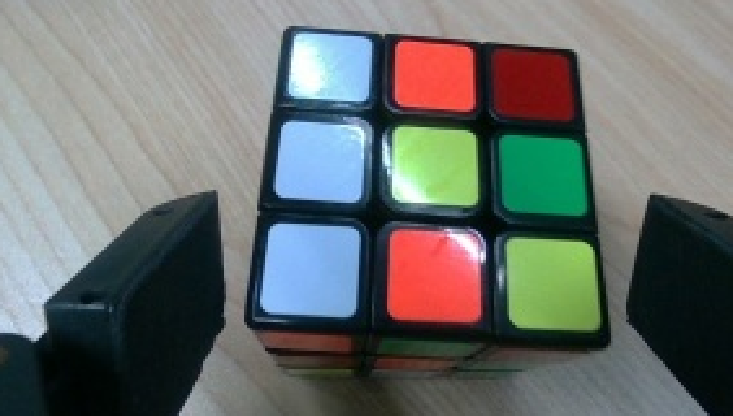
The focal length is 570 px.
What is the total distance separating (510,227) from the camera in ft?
0.301

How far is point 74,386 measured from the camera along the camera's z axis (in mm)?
65

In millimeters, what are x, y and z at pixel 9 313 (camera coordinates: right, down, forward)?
(-86, 25, 136)

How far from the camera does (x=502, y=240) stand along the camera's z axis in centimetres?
9.0

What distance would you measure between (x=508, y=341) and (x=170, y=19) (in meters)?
0.142

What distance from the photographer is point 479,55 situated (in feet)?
0.340

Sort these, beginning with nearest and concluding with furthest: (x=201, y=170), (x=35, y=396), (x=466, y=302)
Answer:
(x=35, y=396), (x=466, y=302), (x=201, y=170)

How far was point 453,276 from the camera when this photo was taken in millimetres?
87

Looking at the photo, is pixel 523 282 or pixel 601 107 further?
pixel 601 107

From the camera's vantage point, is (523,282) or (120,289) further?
(523,282)

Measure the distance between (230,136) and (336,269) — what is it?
8.3 centimetres

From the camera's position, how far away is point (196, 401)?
0.131m

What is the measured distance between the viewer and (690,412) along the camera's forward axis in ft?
0.446

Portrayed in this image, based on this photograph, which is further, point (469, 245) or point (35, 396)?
point (469, 245)

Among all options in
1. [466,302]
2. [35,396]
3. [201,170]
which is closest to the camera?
[35,396]

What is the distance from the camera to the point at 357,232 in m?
0.089

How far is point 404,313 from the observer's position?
8.5cm

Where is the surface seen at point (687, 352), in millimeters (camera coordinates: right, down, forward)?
(48, 22, 84)

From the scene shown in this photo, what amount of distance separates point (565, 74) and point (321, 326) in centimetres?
6.3

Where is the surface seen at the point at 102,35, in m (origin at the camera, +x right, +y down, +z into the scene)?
(-0.078, -0.052, 0.168)

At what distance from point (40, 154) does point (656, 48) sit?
18.6 centimetres

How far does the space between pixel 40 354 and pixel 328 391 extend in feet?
0.260

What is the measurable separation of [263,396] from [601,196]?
10.4 centimetres
